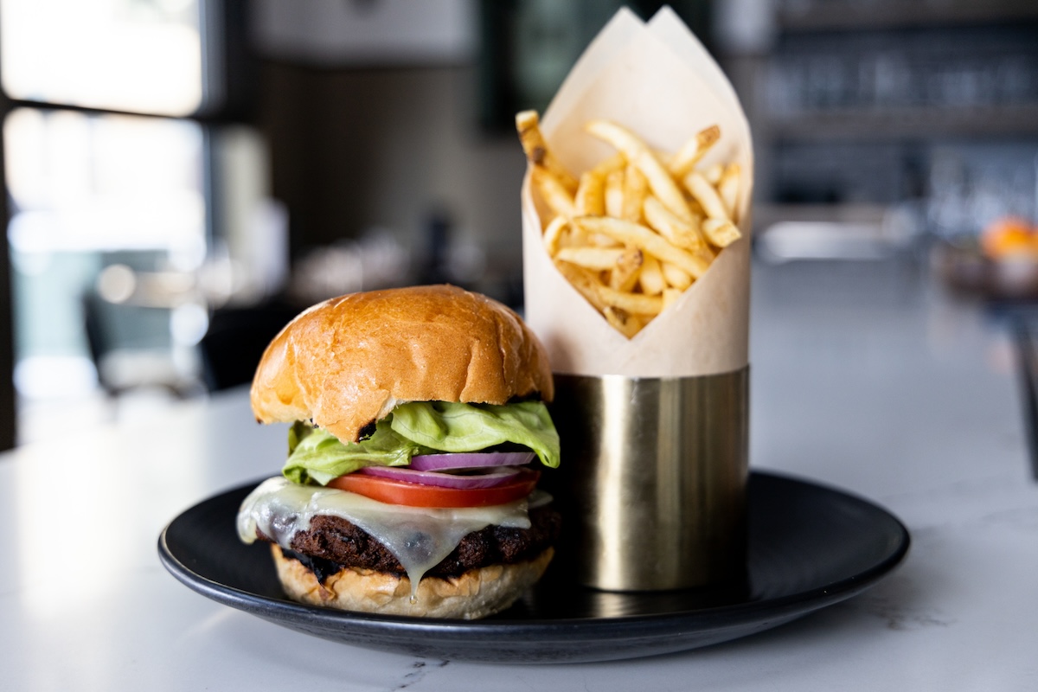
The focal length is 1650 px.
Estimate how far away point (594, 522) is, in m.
0.64
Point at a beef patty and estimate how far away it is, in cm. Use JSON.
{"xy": [373, 554], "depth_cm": 58.0}
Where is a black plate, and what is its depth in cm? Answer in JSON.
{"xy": [564, 612], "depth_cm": 61.1}
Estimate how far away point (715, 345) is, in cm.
63.9
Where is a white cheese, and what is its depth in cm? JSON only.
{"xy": [373, 518], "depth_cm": 58.3}
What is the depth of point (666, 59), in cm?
69.8
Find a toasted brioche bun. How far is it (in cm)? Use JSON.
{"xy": [396, 358], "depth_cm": 58.1}
